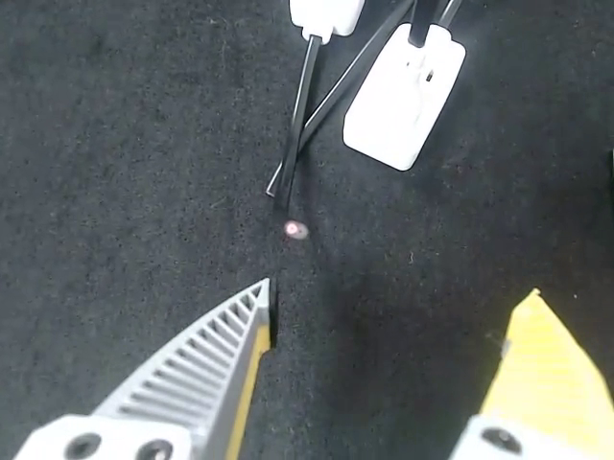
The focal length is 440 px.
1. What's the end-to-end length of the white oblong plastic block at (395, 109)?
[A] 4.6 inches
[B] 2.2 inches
B
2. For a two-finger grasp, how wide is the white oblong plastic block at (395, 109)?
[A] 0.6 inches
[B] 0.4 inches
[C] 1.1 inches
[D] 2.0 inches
C
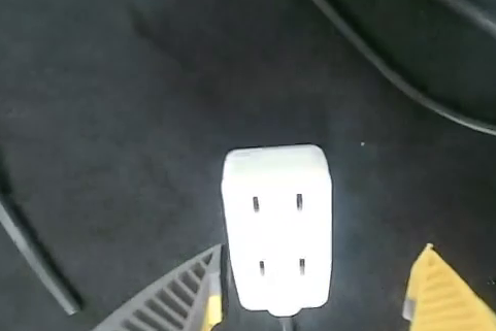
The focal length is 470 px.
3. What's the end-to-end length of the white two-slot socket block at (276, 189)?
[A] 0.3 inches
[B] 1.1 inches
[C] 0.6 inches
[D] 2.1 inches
D
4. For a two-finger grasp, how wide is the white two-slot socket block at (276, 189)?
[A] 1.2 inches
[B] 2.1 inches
A
